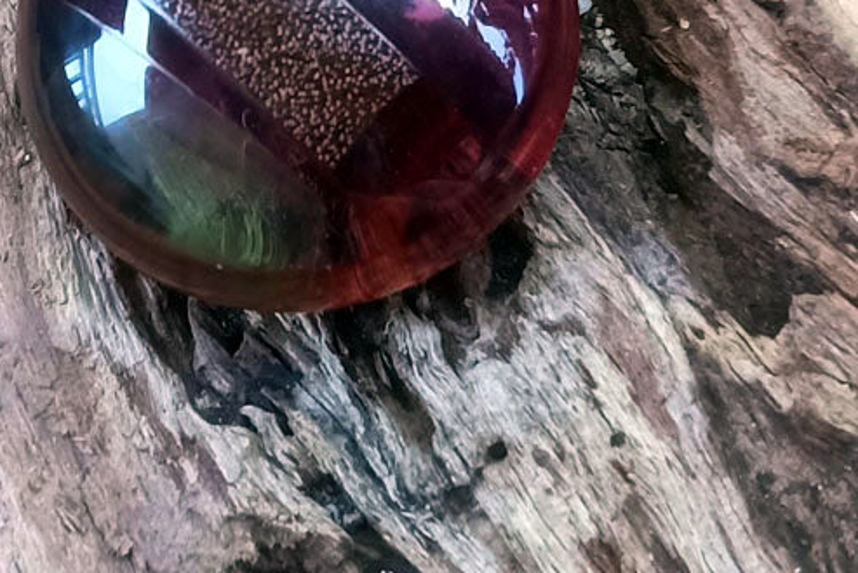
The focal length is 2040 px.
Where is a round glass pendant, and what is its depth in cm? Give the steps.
Position in the image: (294, 44)
Opposite edges: (23, 86), (571, 2)
Apparent size = √((571 - 23)² + (86 - 2)²) = 554 px
Actual size ≈ 3.8 cm
Distance = focal length × actual size / apparent size = 2040 × 3.8 / 554 = 14.0 cm
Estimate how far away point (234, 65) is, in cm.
13.9
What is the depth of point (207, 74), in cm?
13.9
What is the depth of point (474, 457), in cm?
14.6
